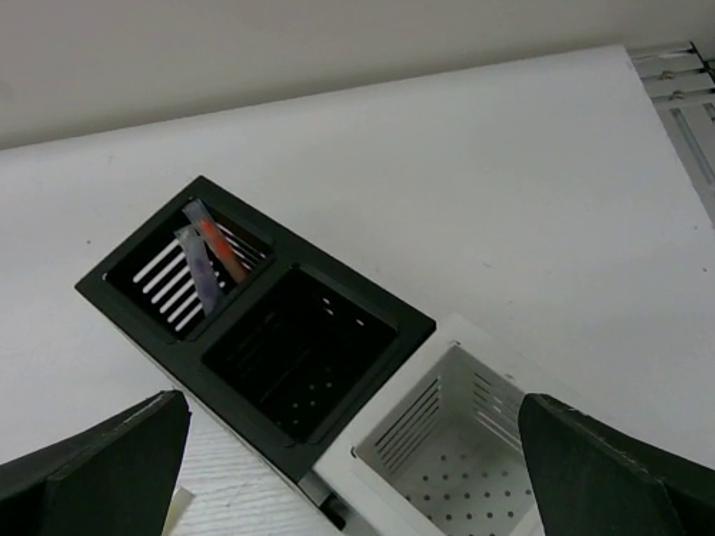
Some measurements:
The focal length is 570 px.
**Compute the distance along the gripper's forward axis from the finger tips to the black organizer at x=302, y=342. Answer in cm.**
15.4 cm

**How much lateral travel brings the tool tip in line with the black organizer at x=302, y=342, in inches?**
Left: 1.3 in

